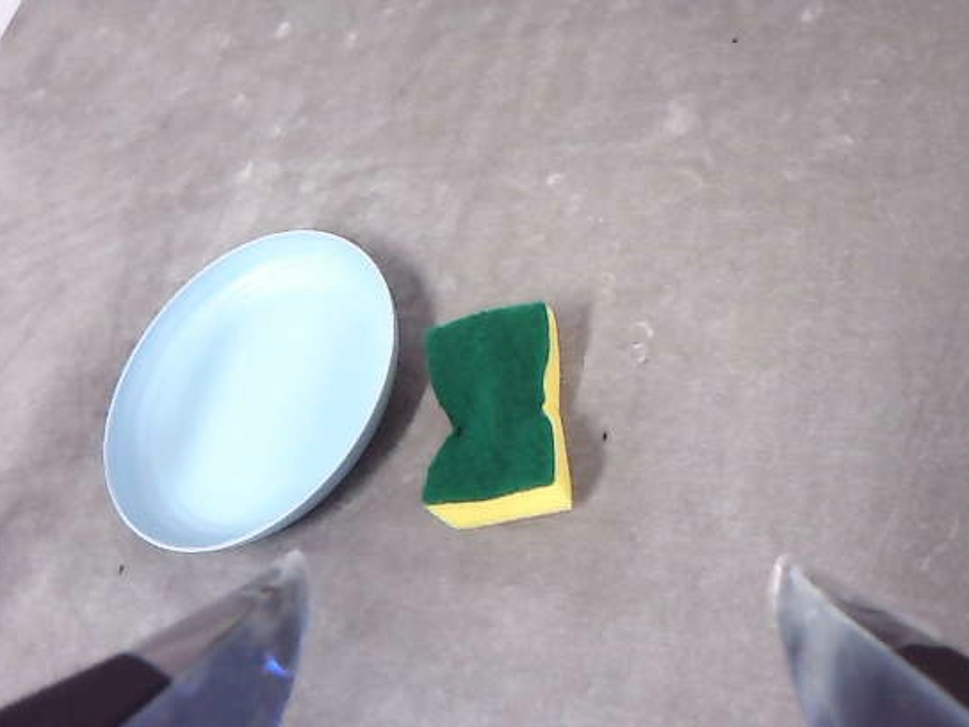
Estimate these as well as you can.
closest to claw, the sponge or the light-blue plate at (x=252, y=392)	the sponge
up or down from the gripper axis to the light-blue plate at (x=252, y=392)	down
